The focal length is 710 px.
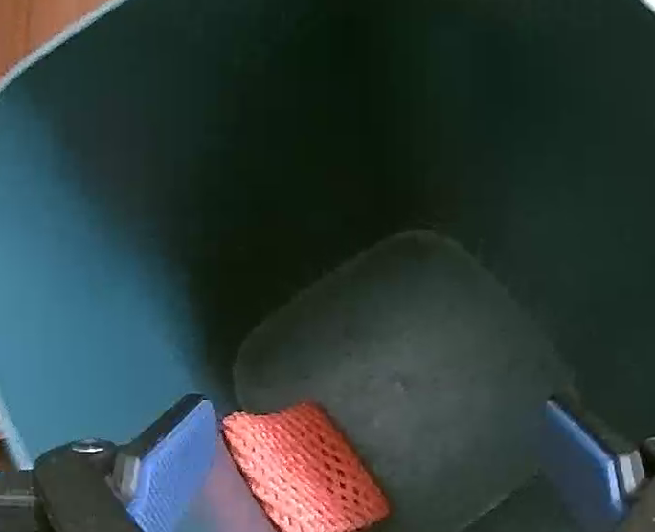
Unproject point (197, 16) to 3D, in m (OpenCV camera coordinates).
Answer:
(-0.045, -0.085, 0.233)

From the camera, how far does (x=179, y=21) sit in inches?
9.03

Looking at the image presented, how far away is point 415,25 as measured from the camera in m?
0.27

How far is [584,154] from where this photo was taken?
253mm

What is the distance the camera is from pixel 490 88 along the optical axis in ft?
0.90

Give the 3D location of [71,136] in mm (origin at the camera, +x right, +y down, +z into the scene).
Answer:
(-89, -44, 235)

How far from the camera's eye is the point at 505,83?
0.27 metres

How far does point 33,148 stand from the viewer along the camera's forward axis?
224mm

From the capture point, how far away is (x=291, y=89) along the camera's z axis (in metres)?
0.28

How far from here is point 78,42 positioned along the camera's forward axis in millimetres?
212

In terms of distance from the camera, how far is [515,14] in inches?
9.32
